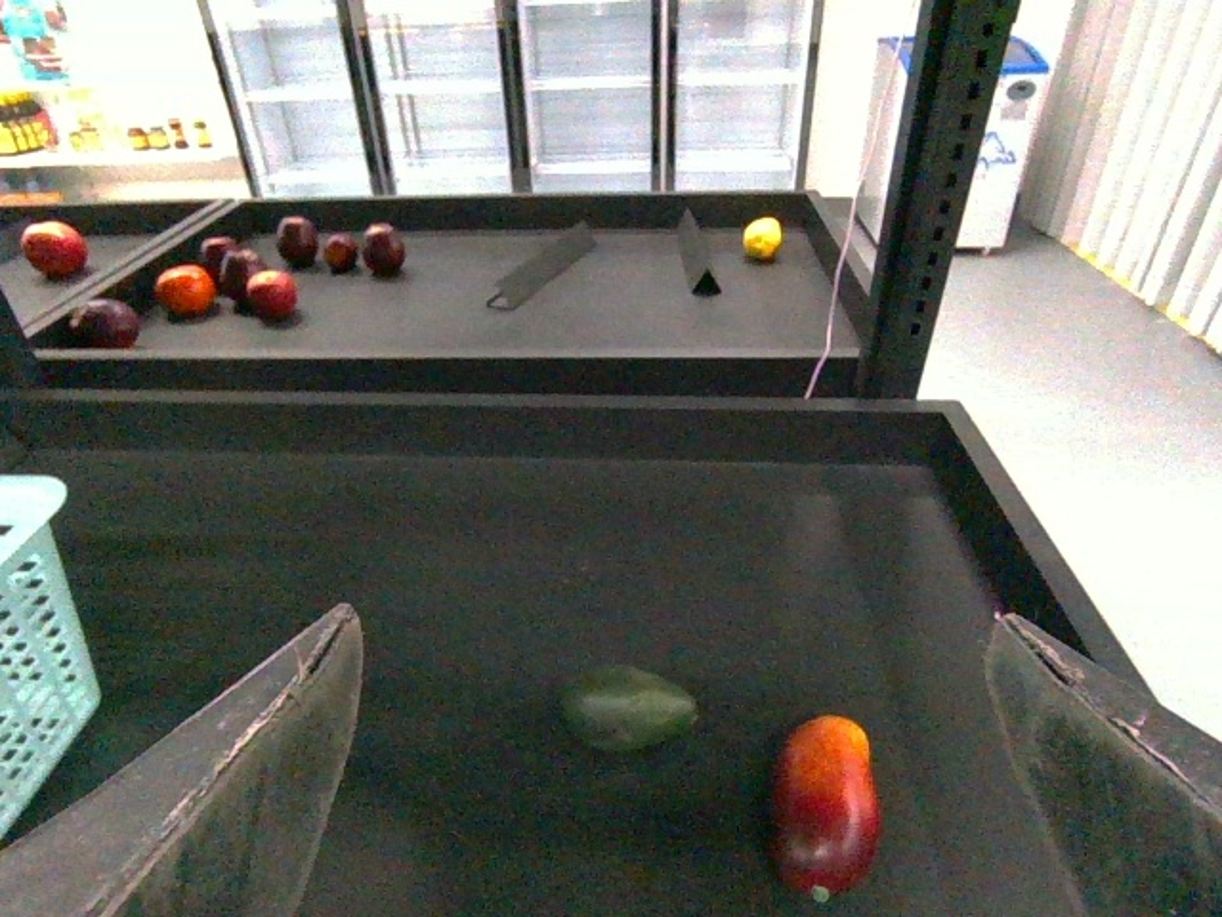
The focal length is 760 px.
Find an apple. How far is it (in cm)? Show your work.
Position in the image: (52, 247)
Opposite edges: (54, 220), (54, 277)
Size in pixels = 277 - 220 = 57 px
Real size ≈ 10.8 cm
Distance = focal length · real size / size in pixels = 760 · 10.8 / 57 = 144.0 cm
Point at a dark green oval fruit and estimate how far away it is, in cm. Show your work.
Position in the image: (621, 707)
Opposite edges: (564, 707), (695, 707)
Size in pixels = 695 - 564 = 131 px
Real size ≈ 9.3 cm
Distance = focal length · real size / size in pixels = 760 · 9.3 / 131 = 54.0 cm
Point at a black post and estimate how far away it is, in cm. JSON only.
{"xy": [961, 37], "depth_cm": 63.7}
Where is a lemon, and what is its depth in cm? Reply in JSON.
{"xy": [760, 237], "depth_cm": 138.0}
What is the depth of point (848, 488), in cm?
81.3
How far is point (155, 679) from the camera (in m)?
0.600
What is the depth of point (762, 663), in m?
0.611
